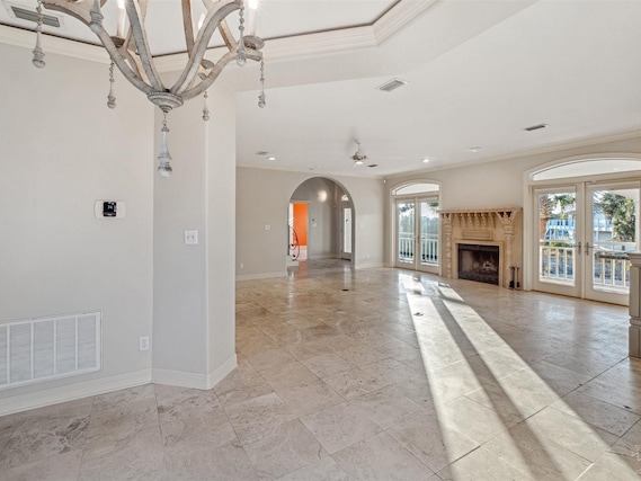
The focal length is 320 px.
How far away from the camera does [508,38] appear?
8.03 feet

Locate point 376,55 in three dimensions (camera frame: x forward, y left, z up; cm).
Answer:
(237, -42, 137)

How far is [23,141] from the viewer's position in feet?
7.93

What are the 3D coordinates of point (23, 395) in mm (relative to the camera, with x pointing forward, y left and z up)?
(2434, 2151, -1128)

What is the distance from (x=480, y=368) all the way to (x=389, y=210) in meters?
7.11

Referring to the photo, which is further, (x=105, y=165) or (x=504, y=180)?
(x=504, y=180)

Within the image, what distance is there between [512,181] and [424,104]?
12.4ft

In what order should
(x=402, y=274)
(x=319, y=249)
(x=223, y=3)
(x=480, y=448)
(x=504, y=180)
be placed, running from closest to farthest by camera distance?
(x=223, y=3), (x=480, y=448), (x=504, y=180), (x=402, y=274), (x=319, y=249)

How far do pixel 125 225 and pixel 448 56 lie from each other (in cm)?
307

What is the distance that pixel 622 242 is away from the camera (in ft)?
16.3

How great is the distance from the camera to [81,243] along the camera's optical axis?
102 inches

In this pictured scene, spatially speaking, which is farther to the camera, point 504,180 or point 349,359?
point 504,180

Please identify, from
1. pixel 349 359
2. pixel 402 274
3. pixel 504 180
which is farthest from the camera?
pixel 402 274

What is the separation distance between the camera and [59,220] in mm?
2517

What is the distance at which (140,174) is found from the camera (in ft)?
8.93

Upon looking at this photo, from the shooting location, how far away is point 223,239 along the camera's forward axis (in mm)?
2903

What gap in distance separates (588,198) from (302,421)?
238 inches

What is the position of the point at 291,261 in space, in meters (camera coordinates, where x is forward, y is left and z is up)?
(10.47, 0.93, -0.69)

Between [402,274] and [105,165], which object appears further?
[402,274]

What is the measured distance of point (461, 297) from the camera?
5760mm

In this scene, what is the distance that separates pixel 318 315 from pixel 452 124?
135 inches

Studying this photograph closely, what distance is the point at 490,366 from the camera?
119 inches

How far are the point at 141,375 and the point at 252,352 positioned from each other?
41.5 inches
